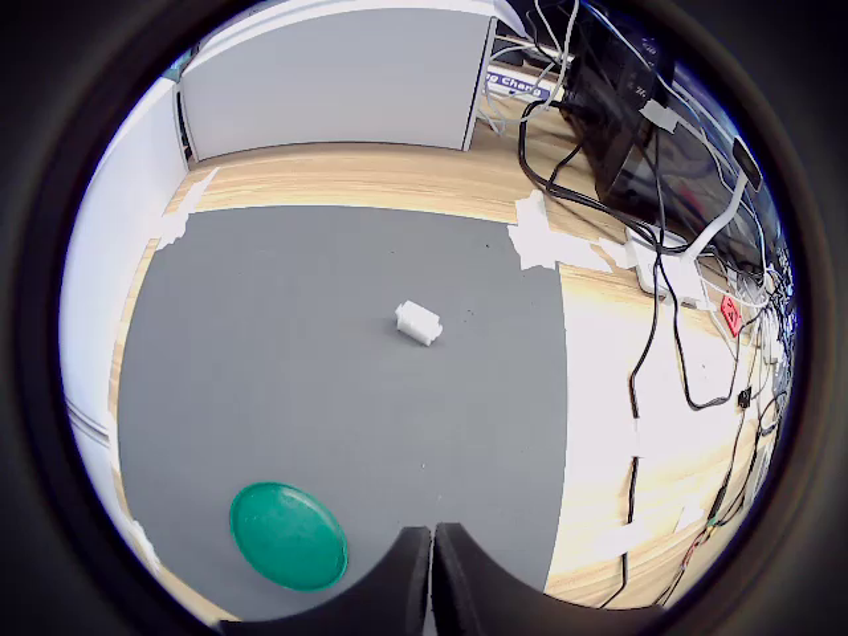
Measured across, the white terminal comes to 21 mm.
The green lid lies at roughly 184 mm from the camera.
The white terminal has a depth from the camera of 239 mm.
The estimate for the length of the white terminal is 32 mm.
